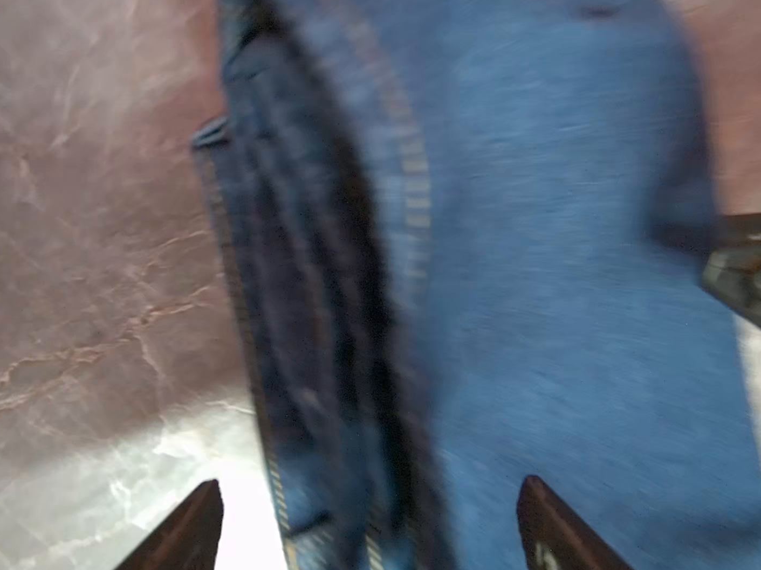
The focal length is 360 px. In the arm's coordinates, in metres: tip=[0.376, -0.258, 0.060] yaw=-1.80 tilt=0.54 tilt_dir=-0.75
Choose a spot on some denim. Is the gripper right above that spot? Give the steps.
Denim: pixel (541, 290)
Spot straight below the gripper: (327, 426)
Gap right in the image ≈ 0.068 m
Gap up in the image ≈ 0.051 m
Image right, in the arm's axes = (cos(yaw), sin(yaw)) = (cos(-1.80), sin(-1.80)) = (-0.227, -0.974)
Image up, in the arm's axes = (-sin(yaw), cos(yaw)) = (0.974, -0.227)
Move = gap right · image right + gap up · image up = 0.068 · (-0.227, -0.974) + 0.051 · (0.974, -0.227) = (0.034, -0.078) m
New position = tip + move = (0.376, -0.258) + (0.034, -0.078) = (0.410, -0.336) m
Length of the move = √(0.034² + (-0.078)²) = 0.085 m
Lined up (within 0.02 m)? 0.085 ≥ 0.02, so no
